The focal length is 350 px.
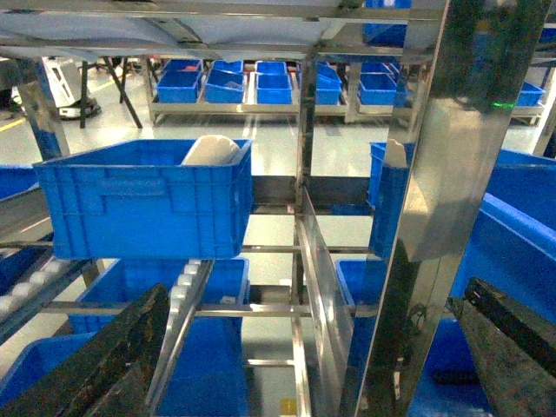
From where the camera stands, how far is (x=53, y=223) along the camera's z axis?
55.5cm

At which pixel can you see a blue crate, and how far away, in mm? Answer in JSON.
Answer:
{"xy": [143, 204], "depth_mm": 555}

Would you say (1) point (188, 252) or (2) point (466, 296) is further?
(1) point (188, 252)

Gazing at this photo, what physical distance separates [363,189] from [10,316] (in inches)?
30.69

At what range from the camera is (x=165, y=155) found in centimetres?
95.5

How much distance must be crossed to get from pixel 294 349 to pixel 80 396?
997 mm

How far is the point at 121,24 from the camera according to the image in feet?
1.360

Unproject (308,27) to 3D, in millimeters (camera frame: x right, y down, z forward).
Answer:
(27, -238, 441)

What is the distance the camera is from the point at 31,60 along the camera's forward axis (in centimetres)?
79.0

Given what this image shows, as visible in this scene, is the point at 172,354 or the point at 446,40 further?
the point at 172,354

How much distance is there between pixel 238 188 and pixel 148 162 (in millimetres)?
488

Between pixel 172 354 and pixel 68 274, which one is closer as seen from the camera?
pixel 172 354

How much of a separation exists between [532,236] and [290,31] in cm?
39.4

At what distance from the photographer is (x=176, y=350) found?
0.443m

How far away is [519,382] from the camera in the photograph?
3.13 inches

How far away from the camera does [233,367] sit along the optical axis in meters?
0.792

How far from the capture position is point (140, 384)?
0.084 meters

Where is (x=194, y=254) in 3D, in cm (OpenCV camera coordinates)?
(-15.6, 6.4, 59.3)
